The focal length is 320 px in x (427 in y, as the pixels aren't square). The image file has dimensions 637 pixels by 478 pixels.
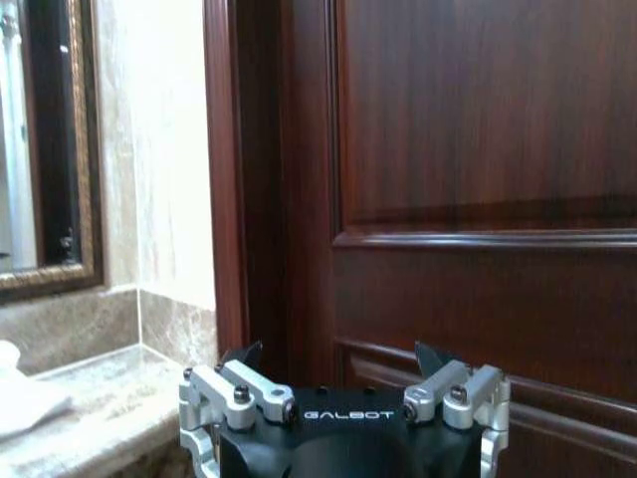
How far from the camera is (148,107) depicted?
820 millimetres

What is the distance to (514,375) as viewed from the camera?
0.398m

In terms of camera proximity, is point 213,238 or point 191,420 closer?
point 191,420

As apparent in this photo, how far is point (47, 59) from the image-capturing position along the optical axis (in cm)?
151.2

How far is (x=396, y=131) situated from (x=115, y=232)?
733mm

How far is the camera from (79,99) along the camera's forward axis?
740mm

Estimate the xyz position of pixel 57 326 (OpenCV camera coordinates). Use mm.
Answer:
(-594, 138, 719)

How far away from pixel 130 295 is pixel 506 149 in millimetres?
864

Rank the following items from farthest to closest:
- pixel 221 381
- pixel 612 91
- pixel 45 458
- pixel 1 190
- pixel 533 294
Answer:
pixel 1 190, pixel 45 458, pixel 533 294, pixel 612 91, pixel 221 381

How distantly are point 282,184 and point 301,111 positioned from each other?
0.110 m

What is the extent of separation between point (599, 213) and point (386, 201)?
0.251 metres

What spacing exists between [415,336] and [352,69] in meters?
0.328

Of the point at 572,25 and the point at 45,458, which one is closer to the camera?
the point at 572,25

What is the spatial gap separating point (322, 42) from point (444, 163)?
0.889ft

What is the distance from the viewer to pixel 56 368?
0.716 meters

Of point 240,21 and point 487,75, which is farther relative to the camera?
point 240,21

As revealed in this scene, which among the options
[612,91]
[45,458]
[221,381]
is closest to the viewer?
[221,381]

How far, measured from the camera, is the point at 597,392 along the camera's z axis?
13.77 inches

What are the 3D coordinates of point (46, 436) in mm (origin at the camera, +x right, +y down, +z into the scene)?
(-433, 226, 505)

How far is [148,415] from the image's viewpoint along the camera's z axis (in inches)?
21.53

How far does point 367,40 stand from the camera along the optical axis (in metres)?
0.503

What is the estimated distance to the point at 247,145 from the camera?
0.576 m

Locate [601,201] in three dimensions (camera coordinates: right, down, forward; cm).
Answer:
(29.1, -3.3, 34.0)
